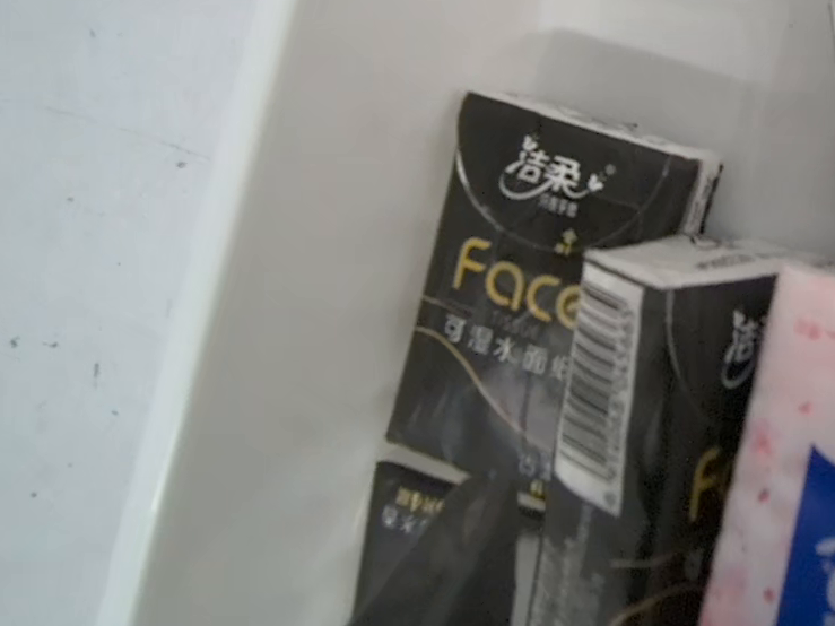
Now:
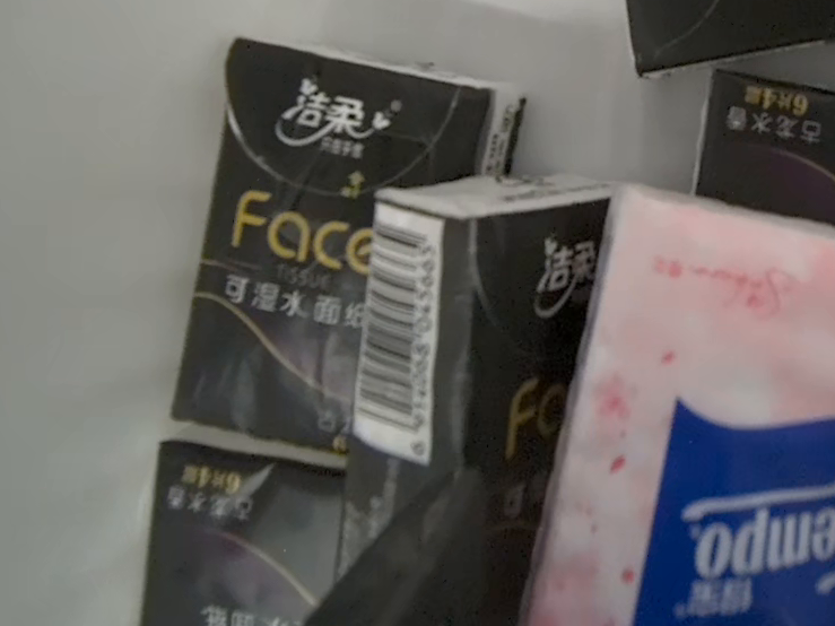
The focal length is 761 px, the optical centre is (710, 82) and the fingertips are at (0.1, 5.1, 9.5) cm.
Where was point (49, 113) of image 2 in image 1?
[325, 160]
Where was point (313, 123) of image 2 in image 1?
[533, 179]
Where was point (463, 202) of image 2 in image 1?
[662, 271]
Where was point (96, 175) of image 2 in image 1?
[350, 216]
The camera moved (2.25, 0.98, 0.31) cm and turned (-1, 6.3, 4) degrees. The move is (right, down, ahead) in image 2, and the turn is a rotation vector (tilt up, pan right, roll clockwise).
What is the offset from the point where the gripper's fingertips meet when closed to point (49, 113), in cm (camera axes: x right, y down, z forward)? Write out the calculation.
In image 1: (325, 160)
Lens distortion: small
With the camera's turn undone = (325, 160) rotated by (1, -6.3, -4) degrees = (221, 183)
Parallax in x = 221 − 49 = 172 px
Pixels from centre = 221 − 710 = -489 px
Depth = (focal length × move right − pixels from centre × move ahead) ÷ parallax = (761 × 2.25 − (-489) × 0.31) ÷ 172 = (1712.25 − (-151.59)) ÷ 172 = 1863.84 ÷ 172 = 10.8 cm
Right of the camera = (x − centre x) × depth ÷ focal length = (49 − 710) × 10.8 ÷ 761 = -9.4 cm
Down from the camera = (y − centre y) × depth ÷ focal length = (113 − 82) × 10.8 ÷ 761 = 0.4 cm
Offset = (right, down, depth) − fingertips = (-9.4, 0.4, 10.8) − (0.1, 5.1, 9.5) = (-9.5, -4.7, 1.3) cm
Between the fingers? no
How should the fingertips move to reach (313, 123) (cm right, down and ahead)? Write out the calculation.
In image 1: (533, 179)
Lens distortion: small
With the camera's turn undone = (533, 179) rotated by (1, -6.3, -4) degrees = (450, 184)
Parallax in x = 450 − 313 = 137 px
Pixels from centre = 450 − 710 = -260 px
Depth = (focal length × move right − pixels from centre × move ahead) ÷ parallax = (761 × 2.25 − (-260) × 0.31) ÷ 137 = (1712.25 − (-80.6)) ÷ 137 = 1792.85 ÷ 137 = 13.1 cm
Right of the camera = (x − centre x) × depth ÷ focal length = (313 − 710) × 13.1 ÷ 761 = -6.8 cm
Down from the camera = (y − centre y) × depth ÷ focal length = (123 − 82) × 13.1 ÷ 761 = 0.7 cm
Offset = (right, down, depth) − fingertips = (-6.8, 0.7, 13.1) − (0.1, 5.1, 9.5) = (-6.9, -4.4, 3.6) cm
Between the fingers? no
